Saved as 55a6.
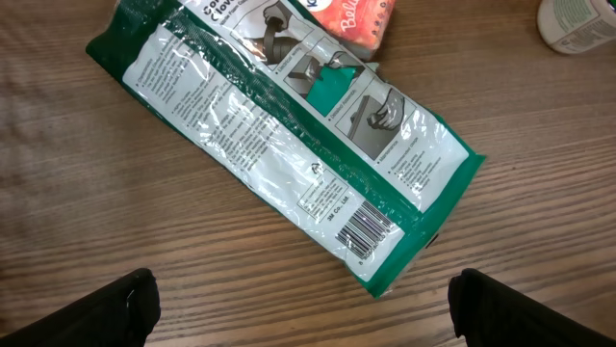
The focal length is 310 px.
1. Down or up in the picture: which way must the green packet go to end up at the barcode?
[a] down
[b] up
a
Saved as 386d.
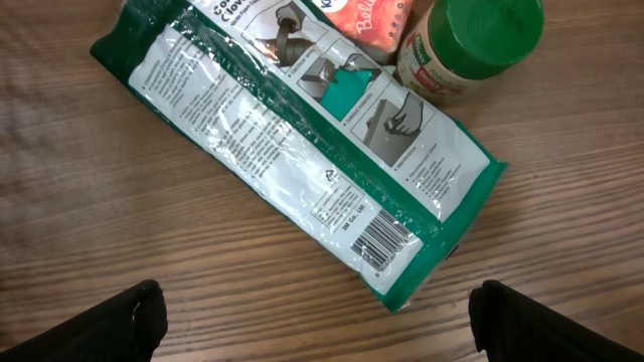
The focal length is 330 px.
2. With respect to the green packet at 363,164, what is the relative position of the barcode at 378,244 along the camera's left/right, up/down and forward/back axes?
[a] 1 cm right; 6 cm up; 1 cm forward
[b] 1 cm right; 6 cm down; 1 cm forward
b
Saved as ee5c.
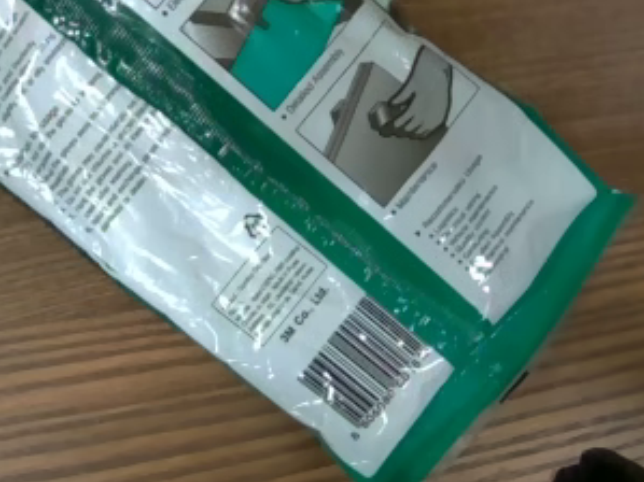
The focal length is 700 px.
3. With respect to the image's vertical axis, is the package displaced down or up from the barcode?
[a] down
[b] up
b
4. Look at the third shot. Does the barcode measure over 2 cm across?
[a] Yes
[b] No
a
